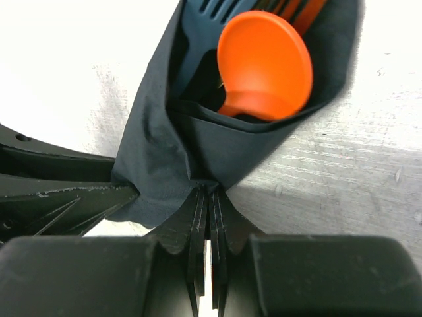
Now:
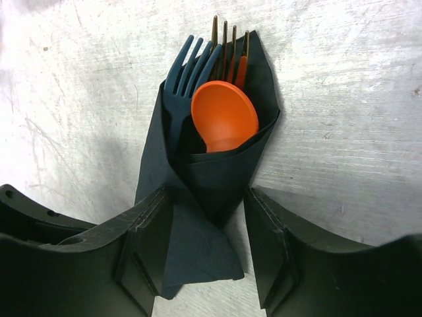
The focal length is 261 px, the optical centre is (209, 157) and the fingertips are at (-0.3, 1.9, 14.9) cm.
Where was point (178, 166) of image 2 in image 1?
[179, 116]
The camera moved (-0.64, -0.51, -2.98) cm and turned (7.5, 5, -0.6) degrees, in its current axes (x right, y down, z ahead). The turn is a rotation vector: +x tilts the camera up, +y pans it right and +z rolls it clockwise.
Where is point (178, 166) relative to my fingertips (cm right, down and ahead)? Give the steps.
Match in image 1: (179, 116)
Lens distortion: small
Without the rotation = (179, 116) rotated by (-7.5, -5, 0.6) degrees = (156, 150)
Parallax in x = 156 - 178 = -22 px
Pixels from centre = 156 - 209 = -53 px
Depth = (focal length * move right - pixels from centre * move ahead) / parallax = (261 * (-0.64) - (-53) * (-2.98)) / (-22) = (-167.04 - 157.94) / (-22) = -324.98 / (-22) = 14.8 cm
Right of the camera = (x - centre x) * depth / focal length = (178 - 209) * 14.8 / 261 = -1.8 cm
Down from the camera = (y - centre y) * depth / focal length = (166 - 157) * 14.8 / 261 = 0.5 cm
Offset = (right, down, depth) - fingertips = (-1.8, 0.5, 14.8) - (-0.3, 1.9, 14.9) = (-1.5, -1.4, -0.1) cm
Between the fingers? maybe
